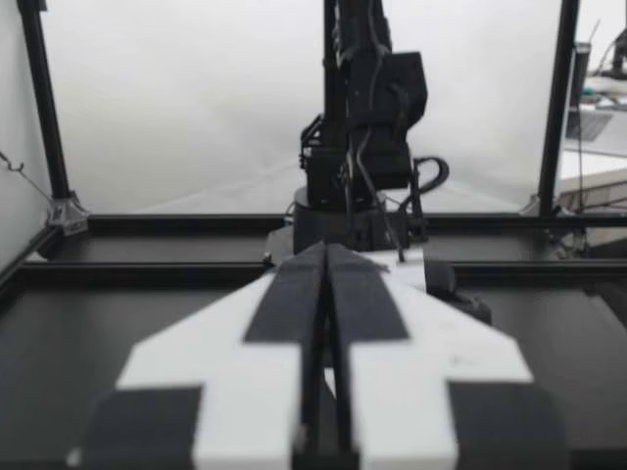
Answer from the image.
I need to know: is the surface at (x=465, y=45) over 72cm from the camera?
Yes
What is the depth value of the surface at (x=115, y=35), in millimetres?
About 910mm
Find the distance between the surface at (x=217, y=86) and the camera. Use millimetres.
About 972mm
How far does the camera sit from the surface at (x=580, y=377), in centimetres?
About 59.1cm
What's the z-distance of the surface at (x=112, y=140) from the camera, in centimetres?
About 96.6cm
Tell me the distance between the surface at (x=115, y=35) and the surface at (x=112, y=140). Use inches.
About 6.2in
